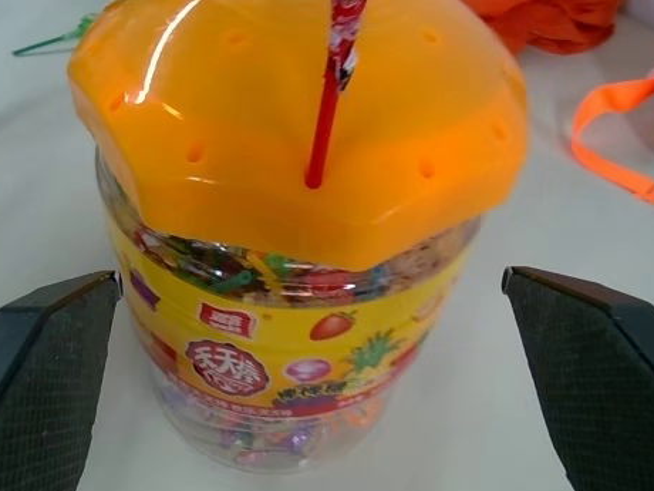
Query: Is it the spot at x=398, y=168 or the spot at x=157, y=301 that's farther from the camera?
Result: spot at x=157, y=301
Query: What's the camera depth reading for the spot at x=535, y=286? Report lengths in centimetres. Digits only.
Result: 9.7
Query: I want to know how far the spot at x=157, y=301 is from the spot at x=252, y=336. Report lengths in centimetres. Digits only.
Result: 3.8
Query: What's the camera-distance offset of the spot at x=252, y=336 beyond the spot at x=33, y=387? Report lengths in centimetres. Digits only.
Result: 11.5
